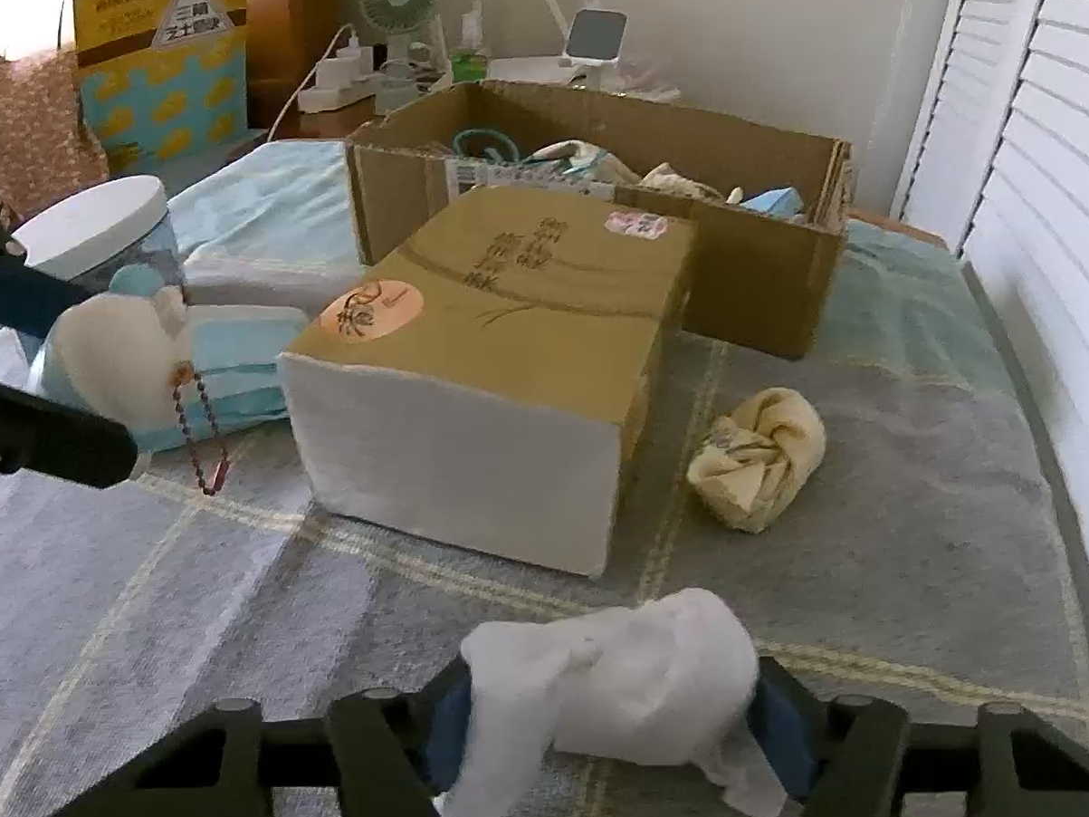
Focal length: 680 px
How far should the jaws open to grab the knotted yellow cloth at <759, 459>?
3.4 cm
Estimate the camera's range to the open cardboard box at <736, 269>.
25.6 cm
Please report the distance between the lens and the crumpled white cloth at <627, 686>.
12.1 cm
How far is the closed tan box at <501, 314> from where the picture was taken?
17.4 cm
